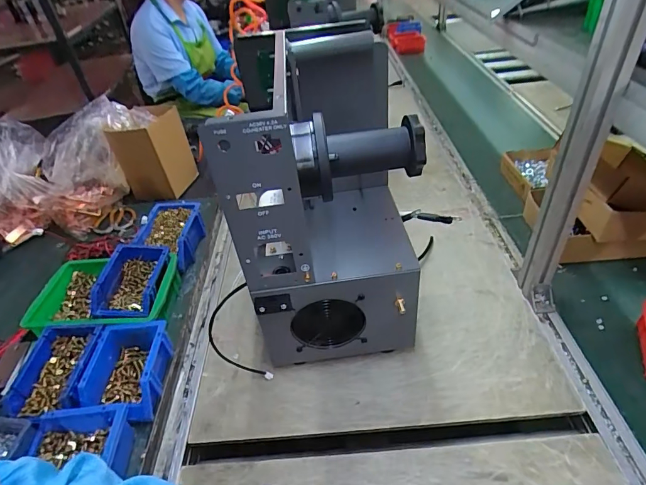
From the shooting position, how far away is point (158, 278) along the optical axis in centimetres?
78.5

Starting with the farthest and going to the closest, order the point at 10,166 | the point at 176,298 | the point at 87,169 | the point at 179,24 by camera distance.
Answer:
1. the point at 179,24
2. the point at 87,169
3. the point at 10,166
4. the point at 176,298

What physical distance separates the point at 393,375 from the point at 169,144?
824mm

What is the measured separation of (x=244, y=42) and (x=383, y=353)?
565 millimetres

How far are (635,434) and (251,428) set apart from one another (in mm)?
553

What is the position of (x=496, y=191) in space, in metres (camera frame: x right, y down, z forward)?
(0.475, -0.141, 1.106)

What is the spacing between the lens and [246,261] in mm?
517

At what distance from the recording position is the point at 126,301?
75.2cm

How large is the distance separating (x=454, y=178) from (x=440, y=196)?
0.281ft

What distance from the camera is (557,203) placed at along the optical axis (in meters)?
0.65

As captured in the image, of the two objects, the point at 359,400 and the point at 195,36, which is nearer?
the point at 359,400

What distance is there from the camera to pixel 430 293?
813mm

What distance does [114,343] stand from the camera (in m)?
0.69

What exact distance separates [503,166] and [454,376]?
0.64 metres

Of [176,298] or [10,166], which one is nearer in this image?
[176,298]

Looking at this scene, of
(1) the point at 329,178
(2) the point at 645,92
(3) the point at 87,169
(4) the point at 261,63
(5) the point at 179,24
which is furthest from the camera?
(5) the point at 179,24

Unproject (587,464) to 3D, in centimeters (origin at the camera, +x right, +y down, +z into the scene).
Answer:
(35.4, 29.8, 54.0)

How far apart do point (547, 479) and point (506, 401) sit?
0.11 metres

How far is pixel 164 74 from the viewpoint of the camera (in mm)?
1532

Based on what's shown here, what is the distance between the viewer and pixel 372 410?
0.63 metres

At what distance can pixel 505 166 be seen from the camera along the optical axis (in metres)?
1.06

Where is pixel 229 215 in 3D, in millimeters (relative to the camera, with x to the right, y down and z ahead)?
(-111, -32, 476)

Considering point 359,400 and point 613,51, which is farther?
point 359,400
